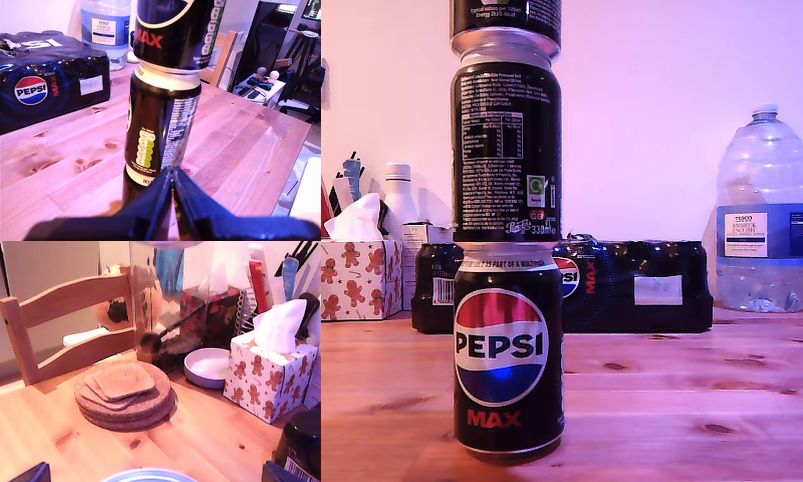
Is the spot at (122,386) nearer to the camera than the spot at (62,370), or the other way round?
I'd say the spot at (122,386).
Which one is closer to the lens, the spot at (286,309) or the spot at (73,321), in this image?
Going with the spot at (286,309).
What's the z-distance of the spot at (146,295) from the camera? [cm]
80.7 centimeters, roughly.
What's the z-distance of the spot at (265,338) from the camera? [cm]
The depth is 67.2 centimeters.
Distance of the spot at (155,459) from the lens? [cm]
Approximately 60.8 centimeters.
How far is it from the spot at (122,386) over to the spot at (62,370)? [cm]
Estimated: 20.7 centimeters.
